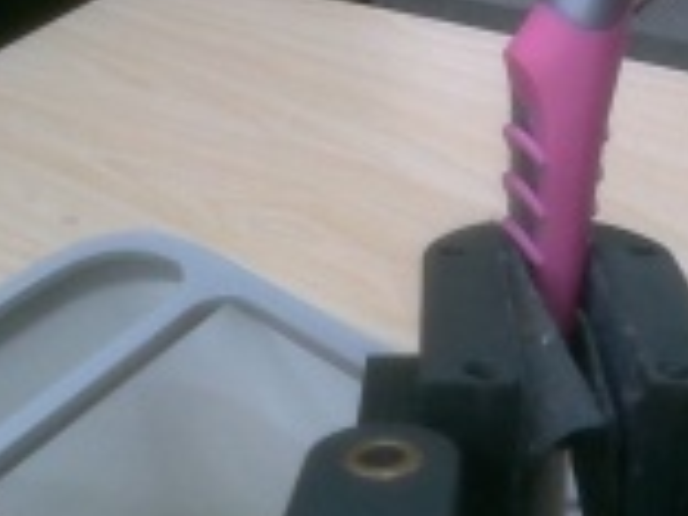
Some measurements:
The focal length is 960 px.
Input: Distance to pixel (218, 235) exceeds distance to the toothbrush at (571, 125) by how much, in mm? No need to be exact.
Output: 296 millimetres
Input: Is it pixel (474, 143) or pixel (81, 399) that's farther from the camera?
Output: Pixel (474, 143)
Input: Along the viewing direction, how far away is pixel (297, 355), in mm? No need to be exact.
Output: 178 millimetres
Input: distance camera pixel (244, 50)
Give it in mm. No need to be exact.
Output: 503 millimetres
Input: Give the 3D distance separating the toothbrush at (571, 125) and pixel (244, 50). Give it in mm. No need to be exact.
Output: 429 millimetres
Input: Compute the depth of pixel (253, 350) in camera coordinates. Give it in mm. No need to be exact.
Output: 190 millimetres
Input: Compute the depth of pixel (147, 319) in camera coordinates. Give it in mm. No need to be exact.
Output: 177 millimetres
